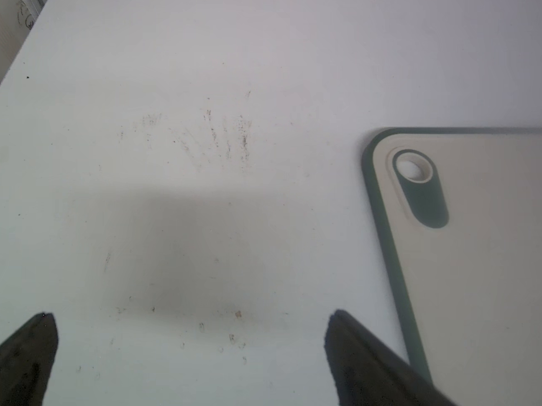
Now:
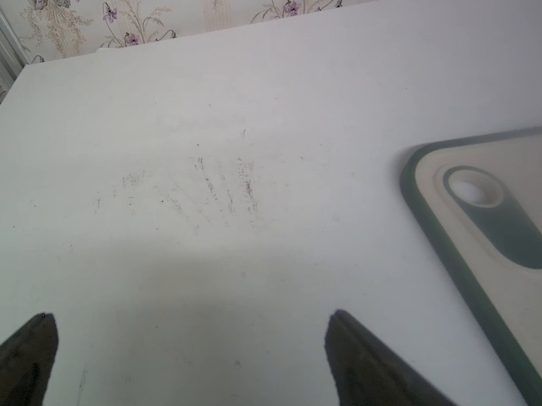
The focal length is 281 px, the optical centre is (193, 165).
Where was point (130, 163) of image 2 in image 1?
[149, 105]
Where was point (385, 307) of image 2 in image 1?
[324, 238]
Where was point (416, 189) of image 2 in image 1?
[371, 162]
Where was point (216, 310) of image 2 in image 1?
[206, 225]
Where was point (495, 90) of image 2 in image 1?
[464, 90]
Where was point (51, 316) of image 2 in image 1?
on the gripper
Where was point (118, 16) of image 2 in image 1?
out of view
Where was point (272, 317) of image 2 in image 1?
[244, 234]
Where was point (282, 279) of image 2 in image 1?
[257, 211]
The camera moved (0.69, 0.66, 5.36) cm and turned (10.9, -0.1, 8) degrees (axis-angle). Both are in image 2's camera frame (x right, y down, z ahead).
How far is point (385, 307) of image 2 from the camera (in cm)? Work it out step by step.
Same point in image 1: (324, 238)
Lens distortion: small, but non-square pixels can throw off triangulation
Estimated depth: about 15.4 cm
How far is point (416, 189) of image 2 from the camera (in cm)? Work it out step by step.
Same point in image 1: (371, 162)
Lens distortion: small
Without the rotation = (371, 162) rotated by (-10.9, 0.1, -8) degrees = (375, 191)
Disparity in x = 375 - 416 = -41 px
Pixels from centre = 375 - 193 = 182 px
Depth = (focal length * move right - pixels from centre * move ahead) / disparity = (281 * 0.69 - 182 * 5.36) / (-41) = (193.89 - 975.52) / (-41) = -781.63 / (-41) = 19.1 cm
